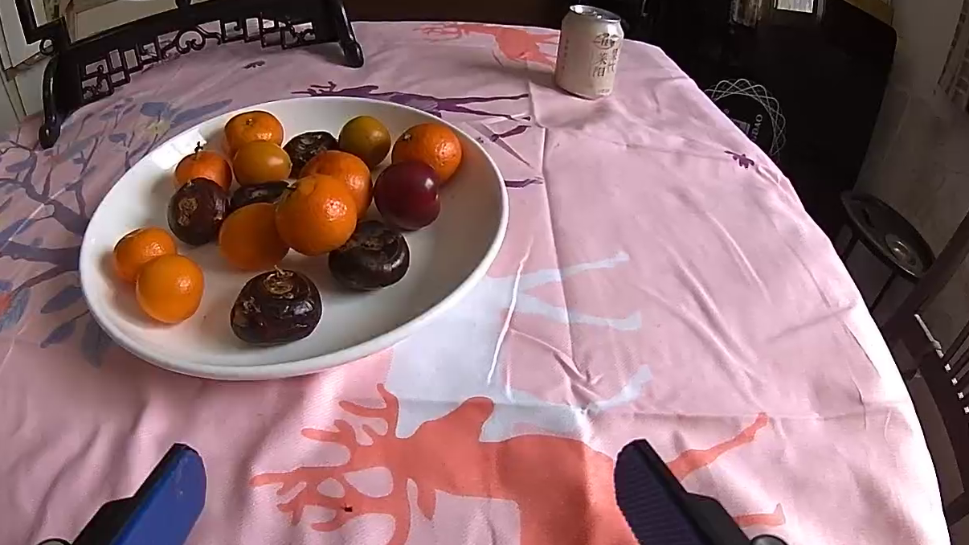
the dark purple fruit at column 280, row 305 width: 4 cm.
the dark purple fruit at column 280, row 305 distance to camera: 22 cm.
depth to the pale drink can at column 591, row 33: 40 cm.
